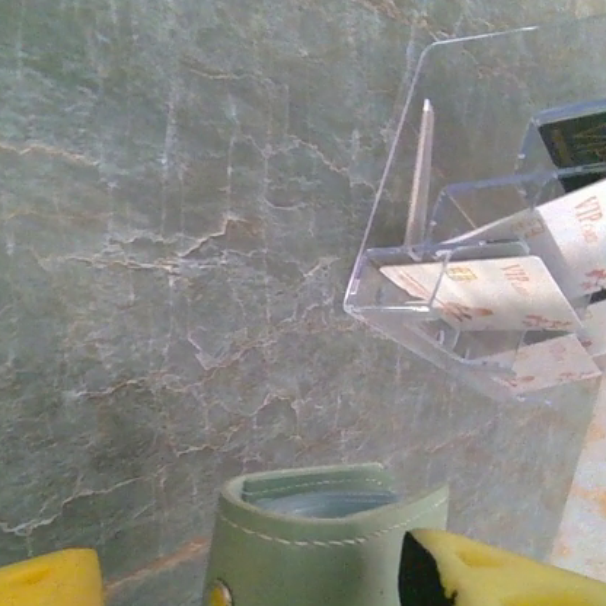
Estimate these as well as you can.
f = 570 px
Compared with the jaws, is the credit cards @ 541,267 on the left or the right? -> Right.
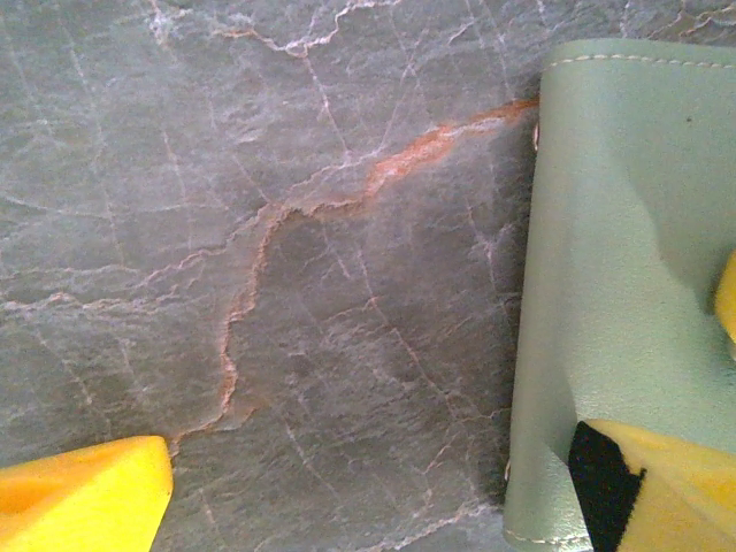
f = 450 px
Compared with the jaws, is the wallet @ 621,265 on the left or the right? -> Right.
